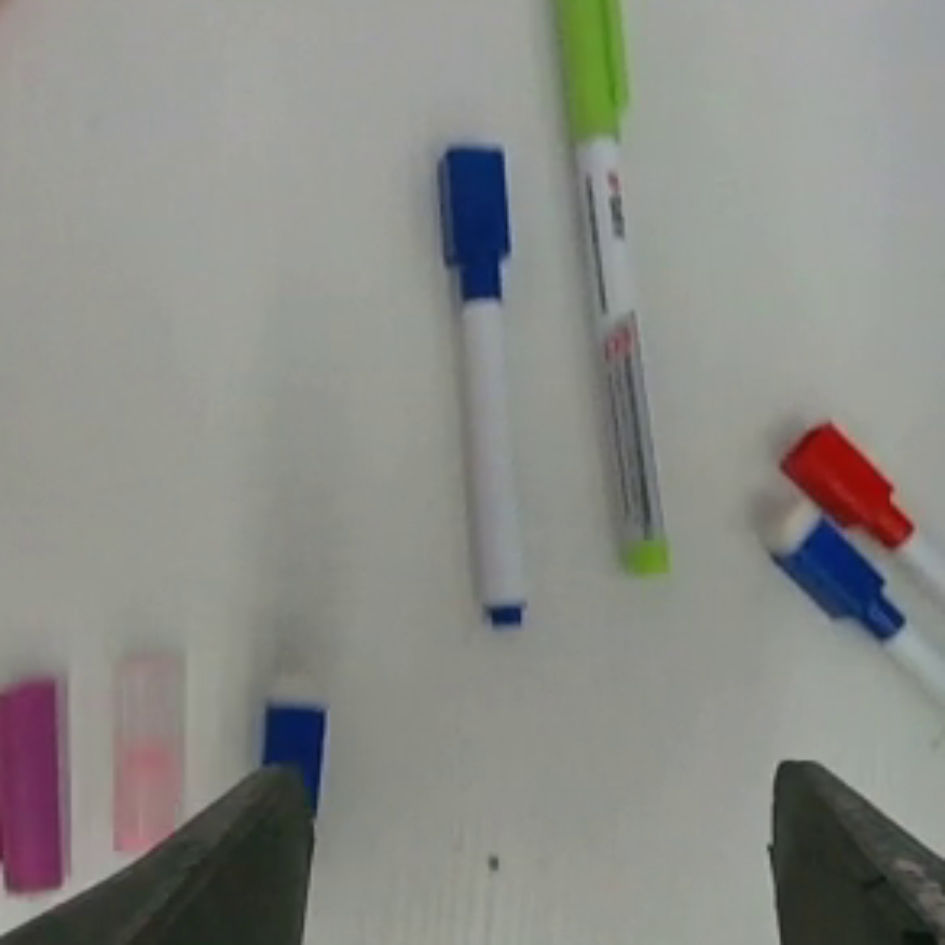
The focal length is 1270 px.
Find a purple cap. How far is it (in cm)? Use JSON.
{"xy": [24, 720], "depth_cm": 24.5}
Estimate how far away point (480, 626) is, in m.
0.280
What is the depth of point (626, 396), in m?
0.283
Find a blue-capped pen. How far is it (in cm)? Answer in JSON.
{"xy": [477, 169], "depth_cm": 27.4}
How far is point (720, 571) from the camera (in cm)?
29.7
